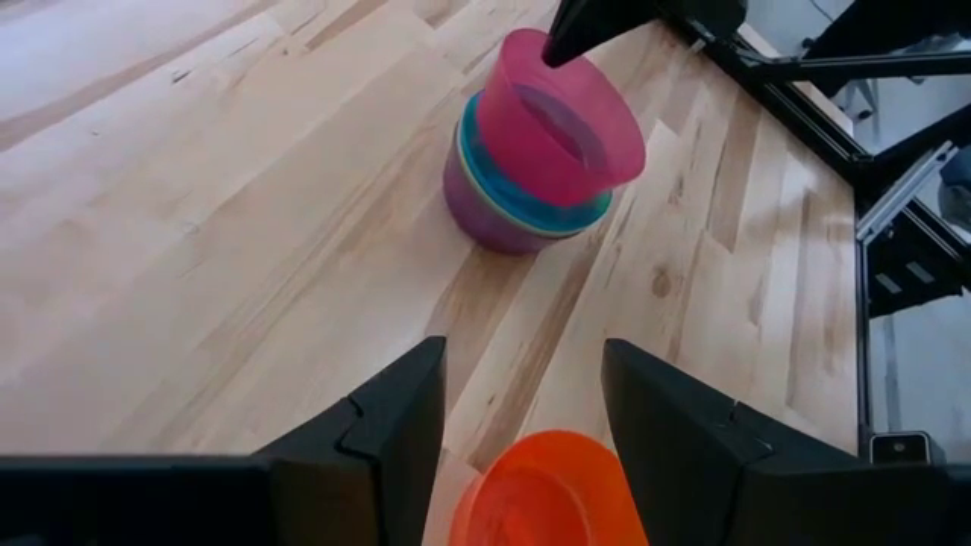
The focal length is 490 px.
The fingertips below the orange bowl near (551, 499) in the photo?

no

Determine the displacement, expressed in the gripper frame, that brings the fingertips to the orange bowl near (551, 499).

1.1 inches to the right, 6.9 inches down and 5.5 inches forward

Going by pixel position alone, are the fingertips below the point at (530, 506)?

no

